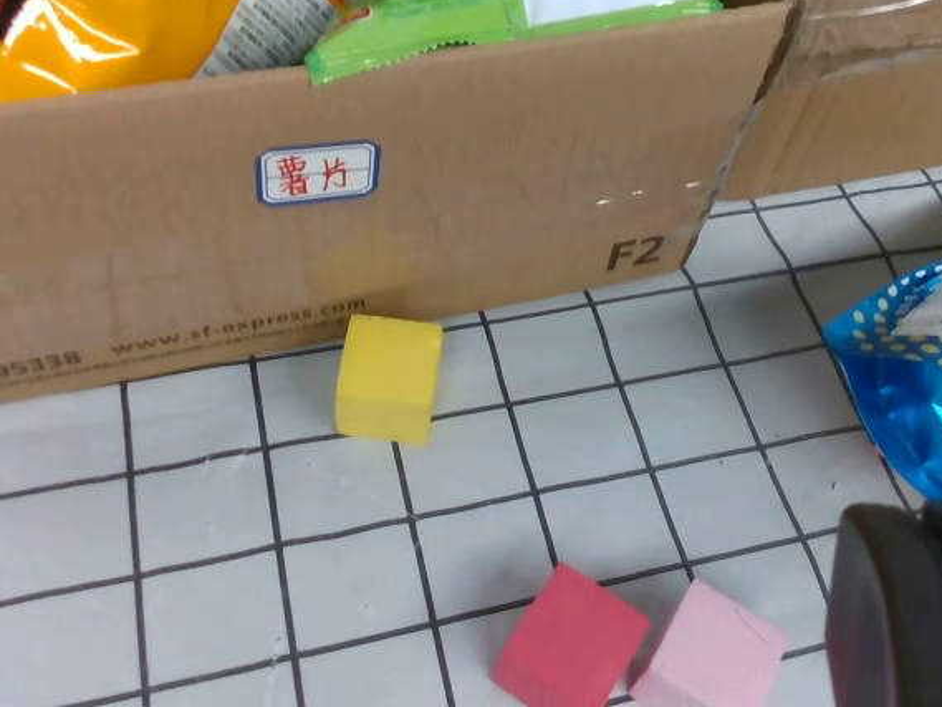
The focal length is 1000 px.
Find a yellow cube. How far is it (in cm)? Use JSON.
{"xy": [391, 358], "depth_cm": 37.0}
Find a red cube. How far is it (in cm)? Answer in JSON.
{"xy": [571, 648], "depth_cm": 31.8}
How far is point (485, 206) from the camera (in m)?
0.359
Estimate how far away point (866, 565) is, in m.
0.101
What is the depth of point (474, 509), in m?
0.379
